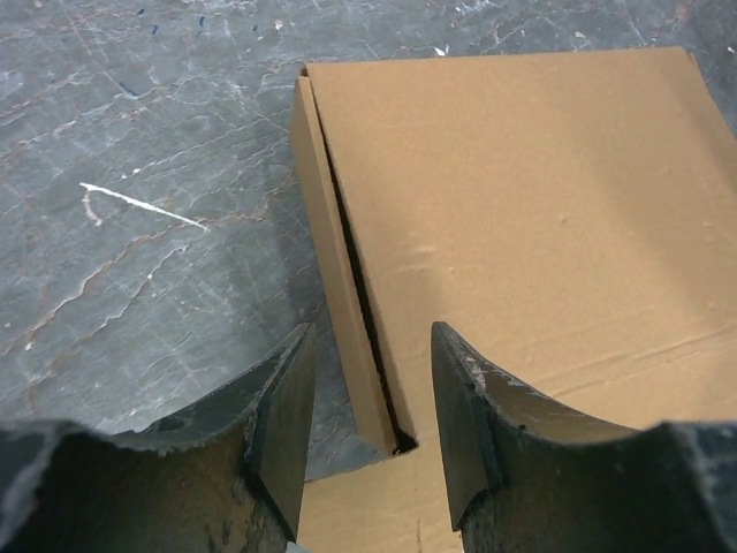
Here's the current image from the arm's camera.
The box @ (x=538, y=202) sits 4.9 inches from the gripper's fingertips.
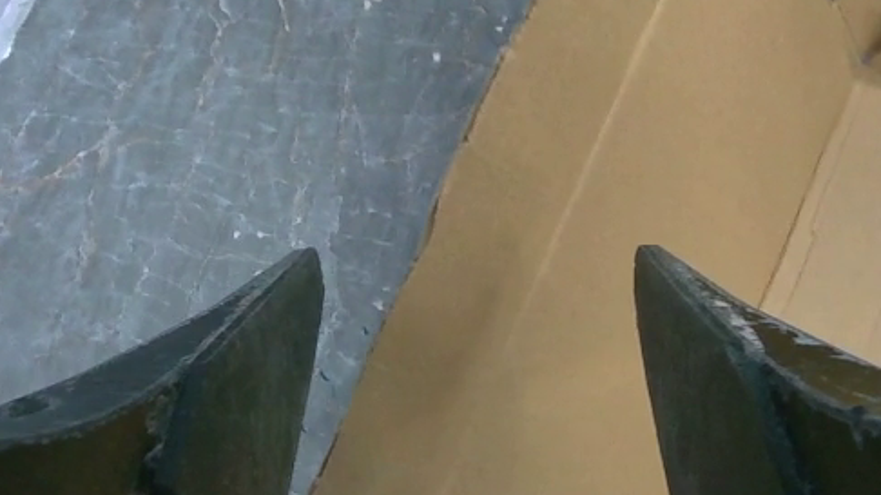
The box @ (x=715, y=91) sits 4.9 inches from the gripper's fingertips.
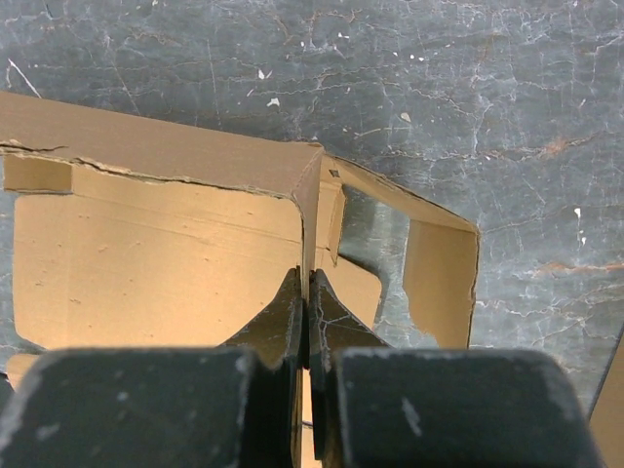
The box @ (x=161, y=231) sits 10.1 inches from the gripper's fingertips.
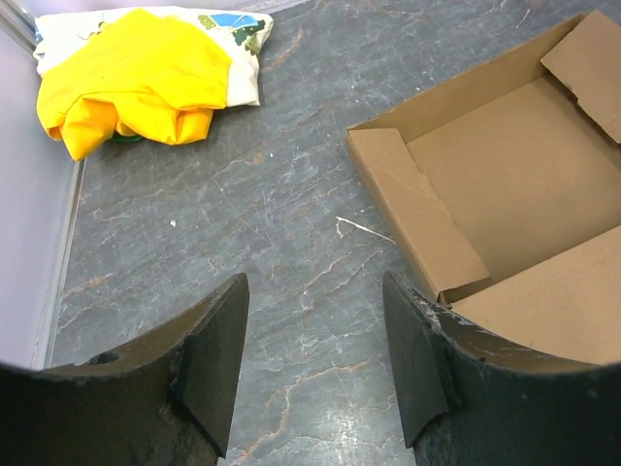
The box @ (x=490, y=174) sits 11.8 inches from the gripper's fingertips.
